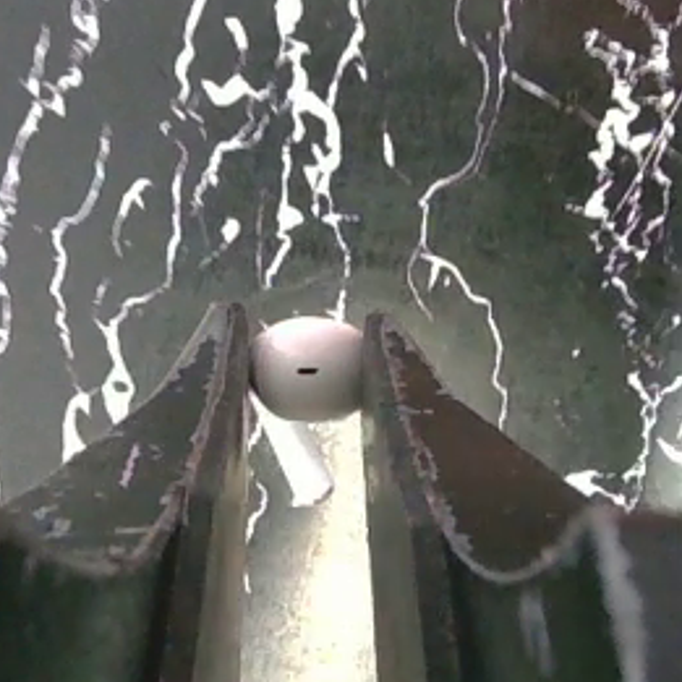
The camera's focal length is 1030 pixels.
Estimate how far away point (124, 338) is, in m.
0.351
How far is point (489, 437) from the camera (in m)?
0.096
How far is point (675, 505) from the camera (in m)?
0.287
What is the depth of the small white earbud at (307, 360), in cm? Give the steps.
Real size ~ 1.5 cm
Opposite edges: (307, 317), (307, 422)
Size in the image = 422 - 317 = 105 px
Distance = focal length * real size / size in the image = 1030 * 1.5 / 105 = 14.7 cm
